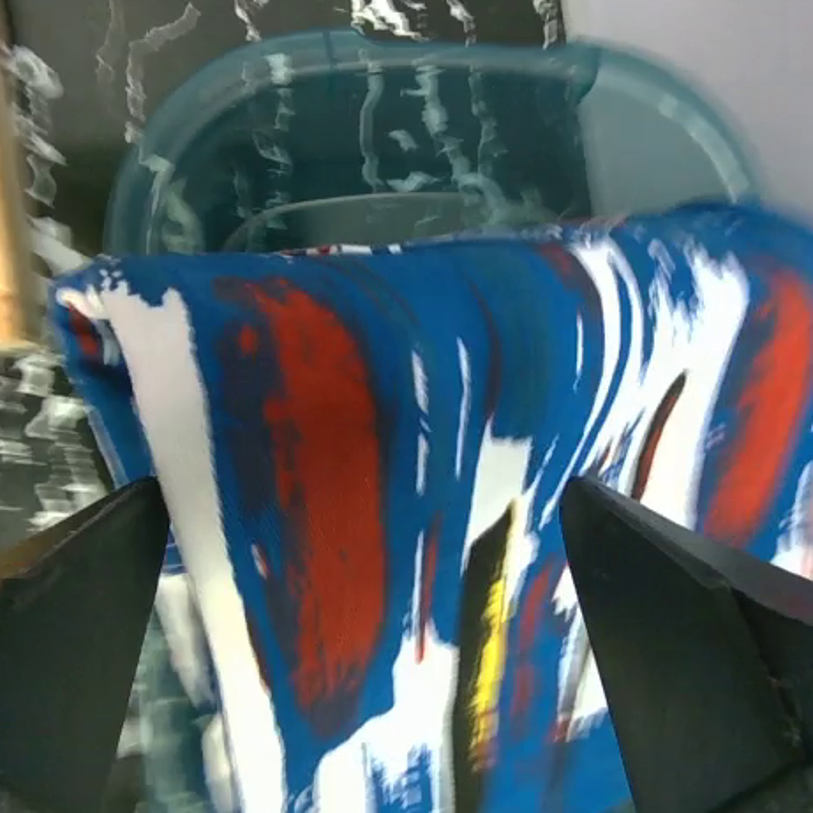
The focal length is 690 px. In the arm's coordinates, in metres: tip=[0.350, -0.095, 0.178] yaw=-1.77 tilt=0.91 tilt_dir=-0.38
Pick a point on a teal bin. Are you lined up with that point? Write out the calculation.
Teal bin: at (381, 64)
Where the gripper would land, going straight down: (286, 455)
Gap right in the image: about 0.024 m
Gap up in the image: about 0.138 m
Image right, in the arm's axes = (cos(yaw), sin(yaw)) = (cos(-1.77), sin(-1.77)) = (-0.198, -0.980)
Image up, in the arm's axes = (-sin(yaw), cos(yaw)) = (0.980, -0.198)
Move = gap right * image right + gap up * image up = 0.024 * (-0.198, -0.980) + 0.138 * (0.980, -0.198) = (0.130, -0.051) m
Target = tip + move = (0.350, -0.095) + (0.130, -0.051) = (0.480, -0.146) m
Distance to move = sqrt(0.130^2 + (-0.051)^2) = 0.140 m
Lined up (within 0.02 m)? 0.140 >= 0.02, so no
